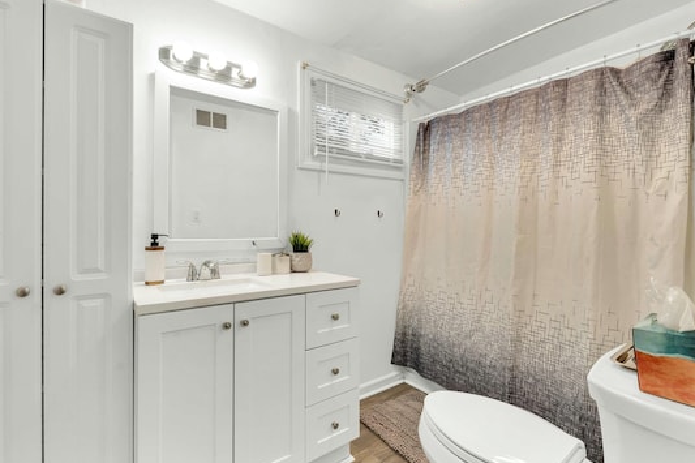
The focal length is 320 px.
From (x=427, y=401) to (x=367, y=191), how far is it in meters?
1.38

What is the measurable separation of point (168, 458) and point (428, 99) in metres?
2.68

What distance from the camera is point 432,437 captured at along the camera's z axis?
3.84 feet

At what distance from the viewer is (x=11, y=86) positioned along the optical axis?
0.89m

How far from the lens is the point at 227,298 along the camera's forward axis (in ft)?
3.93

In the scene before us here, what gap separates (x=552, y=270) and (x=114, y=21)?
221 cm

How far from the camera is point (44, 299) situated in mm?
945

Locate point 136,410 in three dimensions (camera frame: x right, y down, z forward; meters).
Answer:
(-0.71, 0.60, 1.05)

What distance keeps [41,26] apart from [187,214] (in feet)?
2.76

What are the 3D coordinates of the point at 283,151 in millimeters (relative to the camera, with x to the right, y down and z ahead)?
(-379, -468, 1834)

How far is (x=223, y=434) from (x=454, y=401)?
2.95 feet

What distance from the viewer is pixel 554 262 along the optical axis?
1746 millimetres

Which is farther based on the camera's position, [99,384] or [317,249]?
[317,249]

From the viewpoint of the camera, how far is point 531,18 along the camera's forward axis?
177 cm

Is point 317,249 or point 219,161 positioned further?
point 317,249

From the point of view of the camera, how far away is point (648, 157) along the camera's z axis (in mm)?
1464

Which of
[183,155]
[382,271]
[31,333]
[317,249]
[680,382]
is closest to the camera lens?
[680,382]

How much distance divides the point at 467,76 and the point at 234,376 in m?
2.48

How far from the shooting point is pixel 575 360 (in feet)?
5.41

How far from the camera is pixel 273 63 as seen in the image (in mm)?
1810

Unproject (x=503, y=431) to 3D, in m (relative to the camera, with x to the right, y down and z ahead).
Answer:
(0.53, 0.68, 1.13)

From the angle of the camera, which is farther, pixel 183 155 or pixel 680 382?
pixel 183 155

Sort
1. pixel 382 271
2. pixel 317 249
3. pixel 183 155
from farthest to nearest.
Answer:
1. pixel 382 271
2. pixel 317 249
3. pixel 183 155
